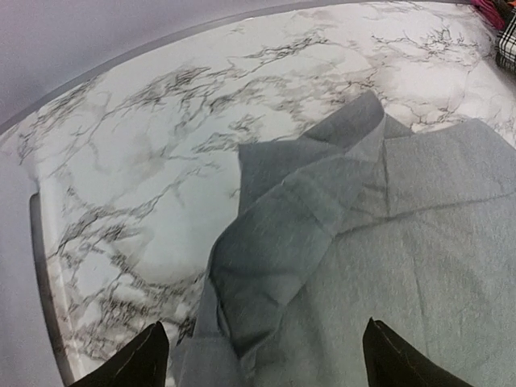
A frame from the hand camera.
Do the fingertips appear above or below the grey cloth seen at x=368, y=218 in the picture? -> below
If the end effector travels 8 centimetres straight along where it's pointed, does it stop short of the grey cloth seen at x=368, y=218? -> yep
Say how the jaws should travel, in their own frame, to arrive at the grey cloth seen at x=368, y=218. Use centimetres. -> right 9.1, down 2.3 and forward 13.8
